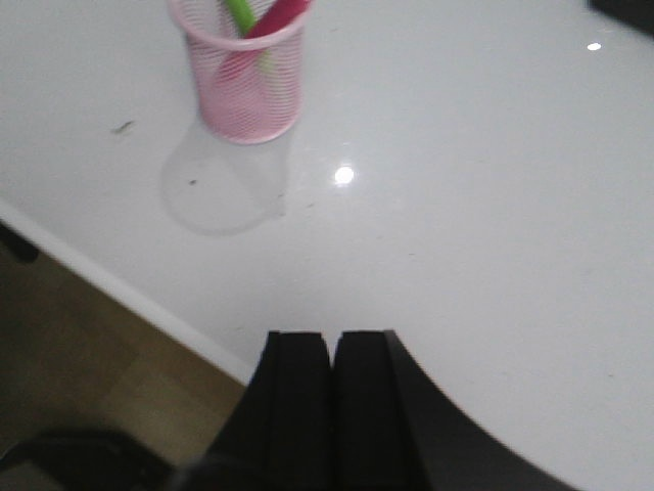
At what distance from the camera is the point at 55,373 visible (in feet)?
3.493

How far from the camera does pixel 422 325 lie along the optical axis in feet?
1.090

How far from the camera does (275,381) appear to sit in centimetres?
9.4

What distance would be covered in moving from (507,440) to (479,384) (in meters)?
0.034

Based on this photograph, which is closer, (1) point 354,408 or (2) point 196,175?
(1) point 354,408

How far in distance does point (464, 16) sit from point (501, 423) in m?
0.348

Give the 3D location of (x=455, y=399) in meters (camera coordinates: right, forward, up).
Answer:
(0.081, 0.312, -0.102)

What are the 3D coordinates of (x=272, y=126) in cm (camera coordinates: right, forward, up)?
(-3.9, 37.9, 8.1)

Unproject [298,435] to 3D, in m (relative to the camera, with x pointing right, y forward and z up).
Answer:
(-0.004, 0.080, -0.032)

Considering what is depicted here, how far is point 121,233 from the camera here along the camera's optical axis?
1.151 ft

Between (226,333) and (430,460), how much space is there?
0.869 feet

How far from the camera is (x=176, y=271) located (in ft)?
1.117

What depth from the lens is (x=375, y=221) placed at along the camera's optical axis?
0.365m

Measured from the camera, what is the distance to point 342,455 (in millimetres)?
80

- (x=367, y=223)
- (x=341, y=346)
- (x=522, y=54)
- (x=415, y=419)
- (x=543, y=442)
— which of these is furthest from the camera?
(x=522, y=54)

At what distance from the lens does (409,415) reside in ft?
0.271

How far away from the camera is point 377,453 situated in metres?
0.080

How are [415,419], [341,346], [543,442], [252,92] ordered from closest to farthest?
[415,419] → [341,346] → [543,442] → [252,92]

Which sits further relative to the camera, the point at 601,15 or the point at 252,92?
the point at 601,15

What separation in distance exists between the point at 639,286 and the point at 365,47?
0.283m

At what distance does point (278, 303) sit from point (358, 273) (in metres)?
0.058

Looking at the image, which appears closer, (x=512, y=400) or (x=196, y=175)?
(x=512, y=400)

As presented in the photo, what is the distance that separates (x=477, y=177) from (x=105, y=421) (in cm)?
95.0
